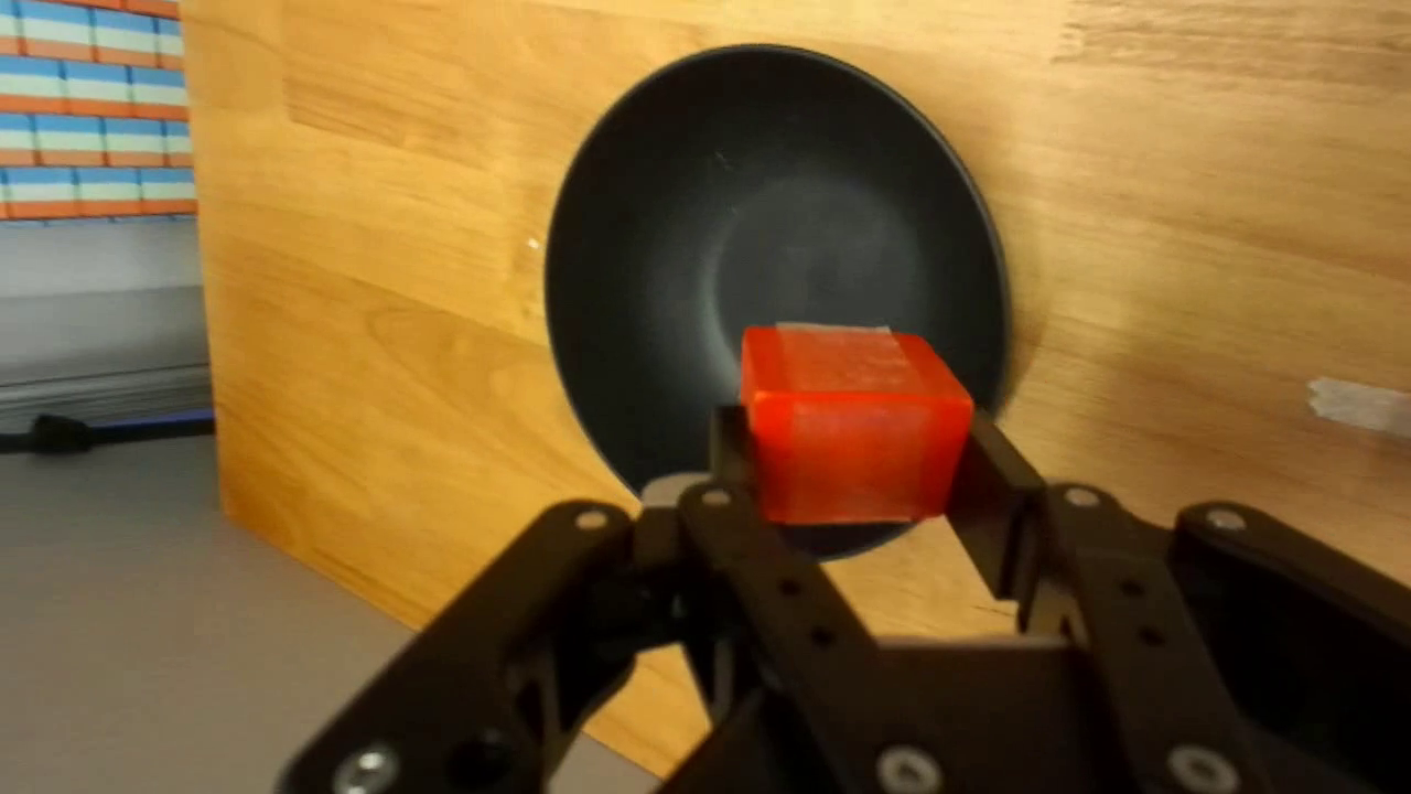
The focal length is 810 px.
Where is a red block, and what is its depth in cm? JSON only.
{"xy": [859, 446], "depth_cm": 15.3}
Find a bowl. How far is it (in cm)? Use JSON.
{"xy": [798, 243], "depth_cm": 30.9}
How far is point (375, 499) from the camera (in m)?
0.505
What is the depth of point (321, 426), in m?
0.516
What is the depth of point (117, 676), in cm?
45.1
